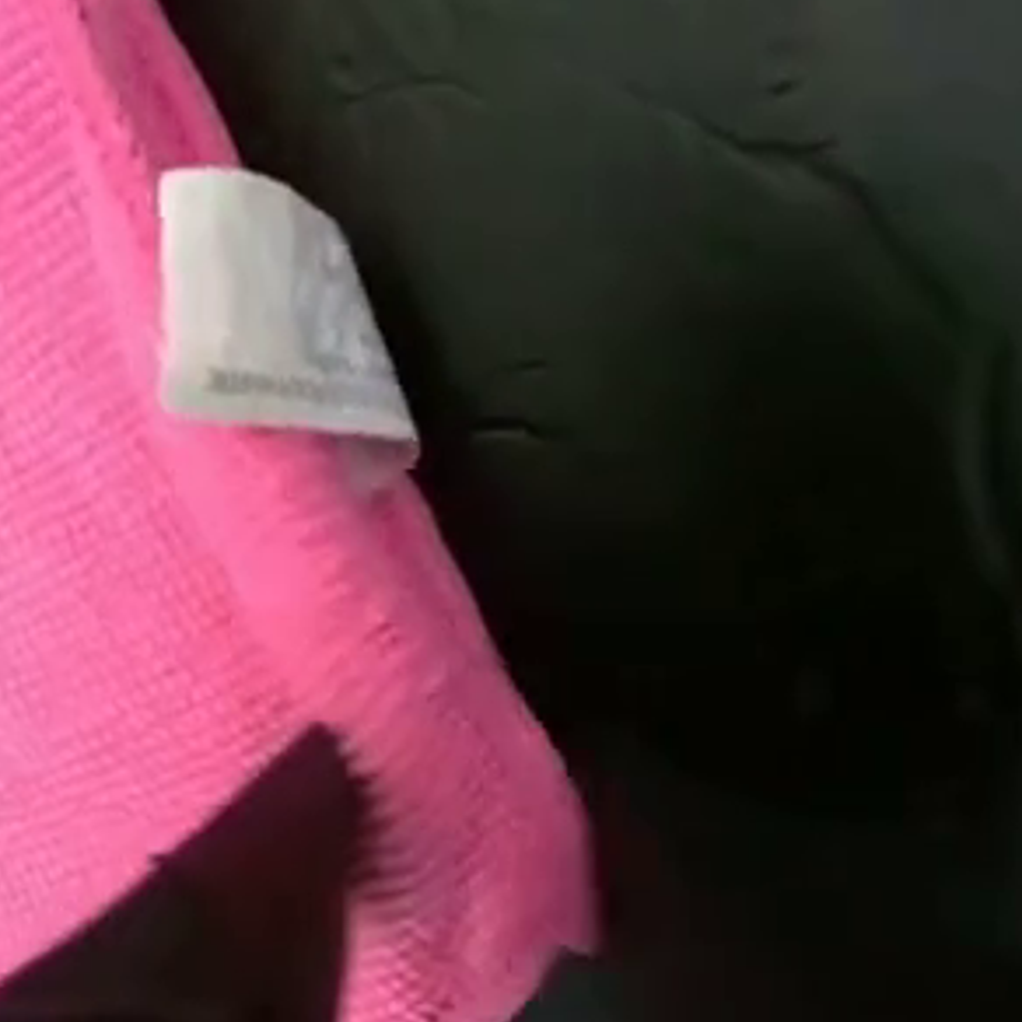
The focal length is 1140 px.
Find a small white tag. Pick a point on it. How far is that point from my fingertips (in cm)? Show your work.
Where the fingertips would meet: at (462, 767), depth ≈ 10.9 cm
Small white tag: at (278, 316), depth ≈ 9.2 cm
Ahead = object depth - fingertip depth = 9.2 - 10.9 = -1.7 cm
Right of the fingertips ≈ -1.7 cm
Down from the fingertips ≈ -3.9 cm
Total distance = √(ahead² + right² + down²) = √((-1.7)² + (-1.7)² + (-3.9)²) = 4.6 cm
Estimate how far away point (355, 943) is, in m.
0.10
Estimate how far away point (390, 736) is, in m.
0.10
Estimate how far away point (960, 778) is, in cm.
8.8
